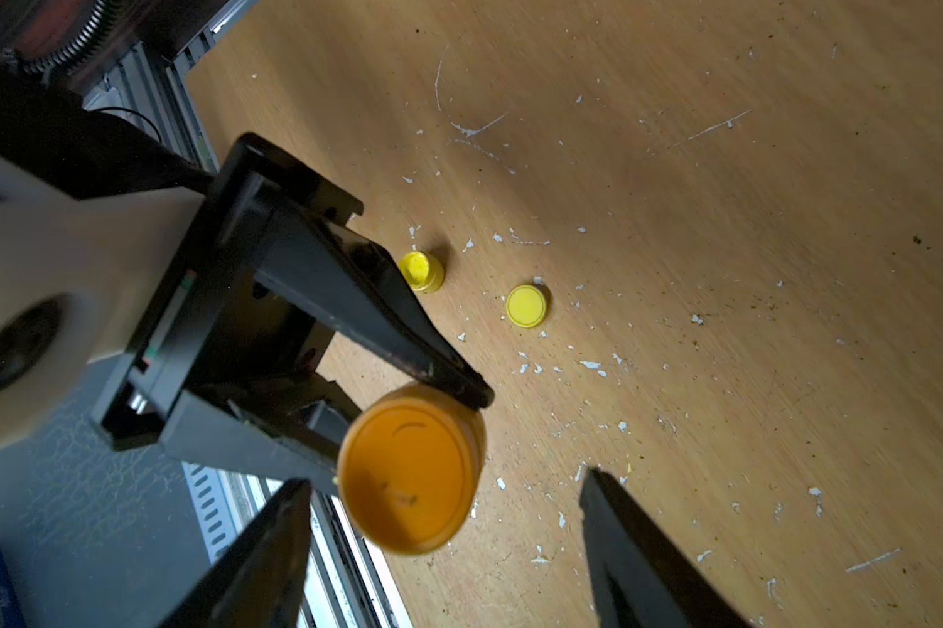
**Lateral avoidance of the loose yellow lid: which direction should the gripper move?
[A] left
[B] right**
A

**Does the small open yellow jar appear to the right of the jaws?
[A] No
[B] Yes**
A

